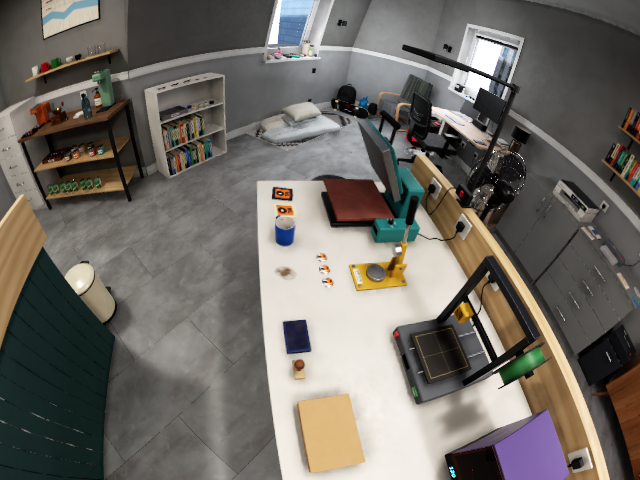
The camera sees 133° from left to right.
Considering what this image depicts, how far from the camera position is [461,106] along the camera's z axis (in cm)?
347.8

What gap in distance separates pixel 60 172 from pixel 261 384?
3216 mm

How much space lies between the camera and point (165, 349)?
1.379 metres

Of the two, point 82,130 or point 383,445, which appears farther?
point 82,130

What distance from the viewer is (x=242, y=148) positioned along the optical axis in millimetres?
3163

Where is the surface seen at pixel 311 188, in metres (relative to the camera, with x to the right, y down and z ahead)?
(-0.043, -0.262, 1.388)

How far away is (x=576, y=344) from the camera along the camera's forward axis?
1.508 meters

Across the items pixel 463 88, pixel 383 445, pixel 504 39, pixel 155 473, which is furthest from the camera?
pixel 463 88

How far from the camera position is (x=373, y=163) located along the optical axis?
47.53 inches

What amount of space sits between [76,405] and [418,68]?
5988 millimetres

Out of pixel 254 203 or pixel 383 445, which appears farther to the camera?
pixel 254 203

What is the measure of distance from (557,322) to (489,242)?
184.8 cm

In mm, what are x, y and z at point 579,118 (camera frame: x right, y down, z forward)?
(2585, -1210, 1683)

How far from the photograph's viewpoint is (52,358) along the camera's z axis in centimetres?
71.5

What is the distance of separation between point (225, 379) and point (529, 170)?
353.3cm

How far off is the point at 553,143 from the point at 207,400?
372.8 cm

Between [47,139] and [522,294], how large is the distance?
159.31 inches

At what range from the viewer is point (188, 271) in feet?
5.932

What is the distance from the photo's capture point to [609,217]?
1.524 meters

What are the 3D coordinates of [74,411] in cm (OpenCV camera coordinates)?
(-116.2, 81.2, 74.8)

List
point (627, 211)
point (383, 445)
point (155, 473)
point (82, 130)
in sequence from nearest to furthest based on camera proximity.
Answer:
point (383, 445), point (155, 473), point (627, 211), point (82, 130)

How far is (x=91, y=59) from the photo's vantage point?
60.11 inches

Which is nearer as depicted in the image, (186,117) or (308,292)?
(308,292)
